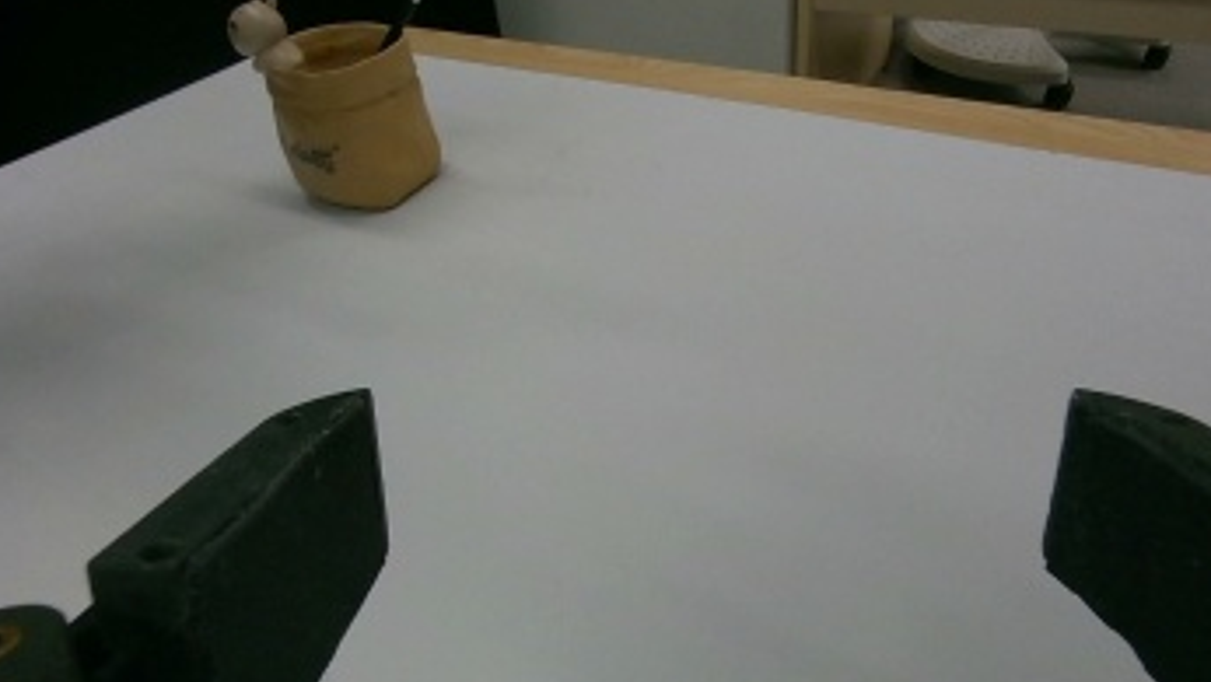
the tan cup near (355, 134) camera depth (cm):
38
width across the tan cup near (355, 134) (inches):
3
